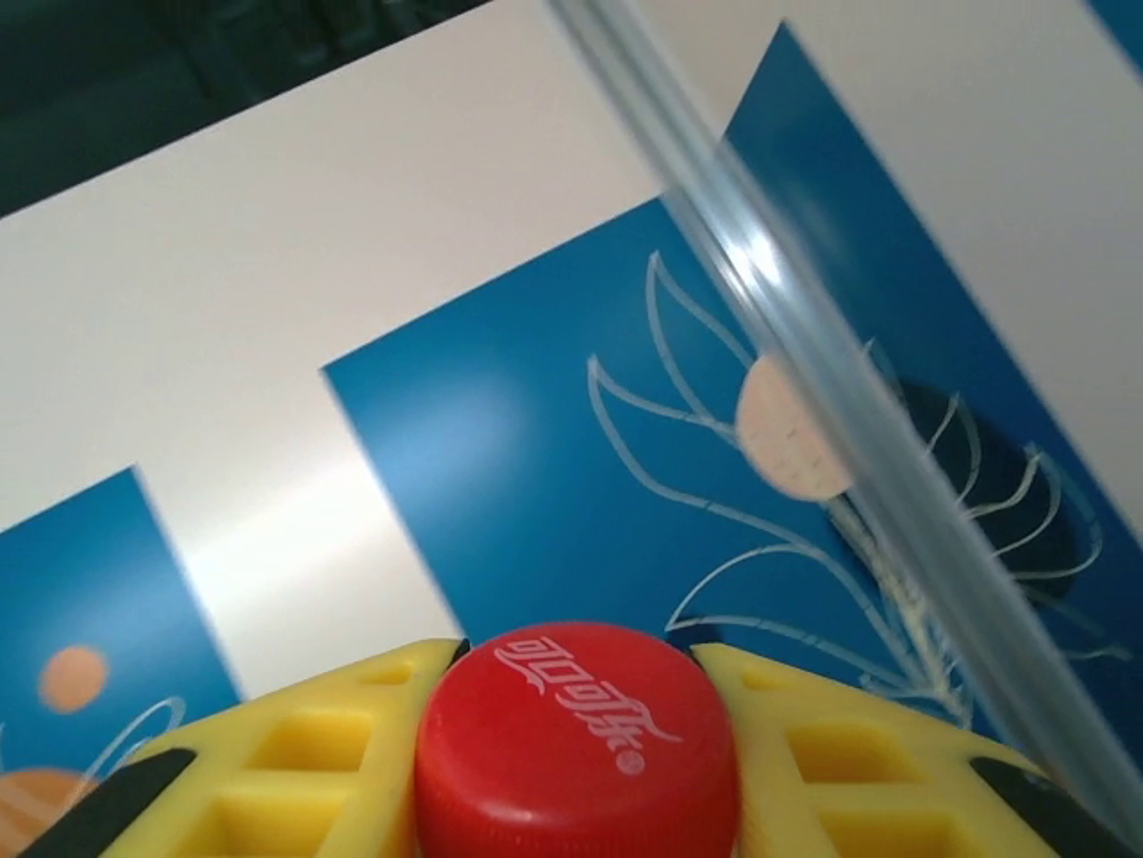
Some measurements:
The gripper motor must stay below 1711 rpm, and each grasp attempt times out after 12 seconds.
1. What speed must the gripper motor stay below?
1711 rpm
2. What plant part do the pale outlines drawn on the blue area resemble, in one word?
Leaves
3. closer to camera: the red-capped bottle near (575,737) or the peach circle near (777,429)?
The red-capped bottle is in front.
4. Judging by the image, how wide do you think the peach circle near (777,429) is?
It's about 52 mm across.
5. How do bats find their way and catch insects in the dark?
Many bats use echolocation, making high-pitched sounds and listening for the echoes.
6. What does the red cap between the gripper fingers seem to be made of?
It seems to be made of plastic.
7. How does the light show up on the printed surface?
As soft, bright reflections
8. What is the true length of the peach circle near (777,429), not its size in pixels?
Estimated 91 mm.
